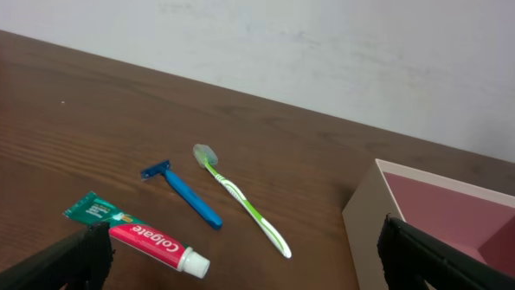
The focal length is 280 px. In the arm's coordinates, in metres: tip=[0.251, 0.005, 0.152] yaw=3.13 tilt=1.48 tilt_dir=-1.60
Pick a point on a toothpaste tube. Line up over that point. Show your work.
Toothpaste tube: pixel (93, 210)
Where the gripper would land: below the picture
Offset right in the picture: about -0.106 m
Offset up in the picture: about 0.129 m
Picture right, in the arm's axes = (cos(yaw), sin(yaw)) = (cos(3.13), sin(3.13)) = (-1.000, 0.012)
Picture up, in the arm's axes = (-sin(yaw), cos(yaw)) = (-0.012, -1.000)
Move = offset right * picture right + offset up * picture up = -0.106 * (-1.000, 0.012) + 0.129 * (-0.012, -1.000) = (0.104, -0.130) m
New position = tip + move = (0.251, 0.005) + (0.104, -0.130) = (0.355, -0.125) m
Distance to move = sqrt(0.104^2 + (-0.130)^2) = 0.166 m
Lined up to begin with (within 0.02 m)? 0.166 >= 0.02, so no
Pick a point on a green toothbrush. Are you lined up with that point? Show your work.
Green toothbrush: pixel (204, 154)
Where the gripper would land: below the picture
Offset right in the picture: about -0.010 m
Offset up in the picture: about 0.250 m
Picture right, in the arm's axes = (cos(yaw), sin(yaw)) = (cos(3.13), sin(3.13)) = (-1.000, 0.012)
Picture up, in the arm's axes = (-sin(yaw), cos(yaw)) = (-0.012, -1.000)
Move = offset right * picture right + offset up * picture up = -0.010 * (-1.000, 0.012) + 0.250 * (-0.012, -1.000) = (0.007, -0.250) m
New position = tip + move = (0.251, 0.005) + (0.007, -0.250) = (0.258, -0.245) m
Distance to move = sqrt(0.007^2 + (-0.250)^2) = 0.250 m
Lined up (within 0.02 m)? 0.250 >= 0.02, so no
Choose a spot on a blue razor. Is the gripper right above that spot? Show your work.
Blue razor: pixel (160, 169)
Where the gripper would land: below the picture
Offset right in the picture: about -0.059 m
Offset up in the picture: about 0.207 m
Picture right, in the arm's axes = (cos(yaw), sin(yaw)) = (cos(3.13), sin(3.13)) = (-1.000, 0.012)
Picture up, in the arm's axes = (-sin(yaw), cos(yaw)) = (-0.012, -1.000)
Move = offset right * picture right + offset up * picture up = -0.059 * (-1.000, 0.012) + 0.207 * (-0.012, -1.000) = (0.057, -0.208) m
New position = tip + move = (0.251, 0.005) + (0.057, -0.208) = (0.308, -0.203) m
Distance to move = sqrt(0.057^2 + (-0.208)^2) = 0.216 m
Lined up (within 0.02 m)? 0.216 >= 0.02, so no
